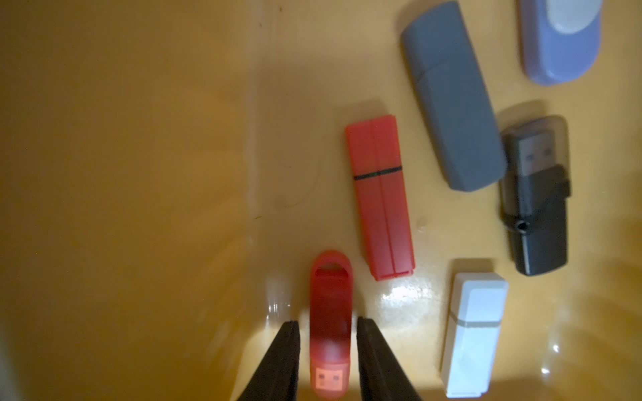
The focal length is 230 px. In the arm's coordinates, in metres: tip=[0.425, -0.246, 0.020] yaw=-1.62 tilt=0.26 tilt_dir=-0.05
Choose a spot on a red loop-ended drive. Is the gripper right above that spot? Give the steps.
Red loop-ended drive: pixel (329, 312)
Where the gripper would land: (324, 329)
Error right in the image ≈ 0.003 m
Error up in the image ≈ 0.008 m
Image right, in the arm's axes = (cos(yaw), sin(yaw)) = (cos(-1.62), sin(-1.62)) = (-0.049, -0.999)
Image up, in the arm's axes = (-sin(yaw), cos(yaw)) = (0.999, -0.049)
Move = error right × image right + error up × image up = 0.003 × (-0.049, -0.999) + 0.008 × (0.999, -0.049) = (0.008, -0.003) m
New position = tip + move = (0.425, -0.246) + (0.008, -0.003) = (0.433, -0.249) m
Distance to move = √(0.008² + (-0.003)²) = 0.009 m
Lined up (within 0.02 m)? 0.009 < 0.02, so yes
